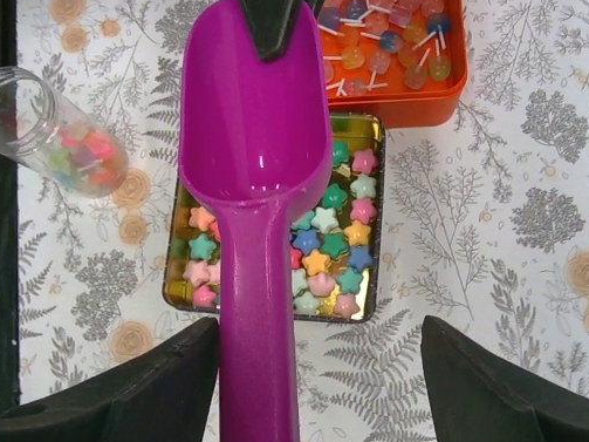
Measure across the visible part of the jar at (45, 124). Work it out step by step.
Actual size ≈ 6.0 cm
Opposite edges: (21, 164), (63, 96)
Size in the image = √((63 - 21)² + (164 - 96)²) = 80 px
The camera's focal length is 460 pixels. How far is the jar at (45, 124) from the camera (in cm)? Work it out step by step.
Distance = focal length · actual size / size in the image = 460 · 6.0 / 80 = 34.5 cm
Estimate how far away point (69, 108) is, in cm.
35.4
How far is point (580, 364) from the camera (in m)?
0.388
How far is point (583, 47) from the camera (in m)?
0.430
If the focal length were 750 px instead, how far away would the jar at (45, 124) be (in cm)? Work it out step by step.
Distance = focal length · actual size / size in the image = 750 · 6.0 / 80 = 56.2 cm
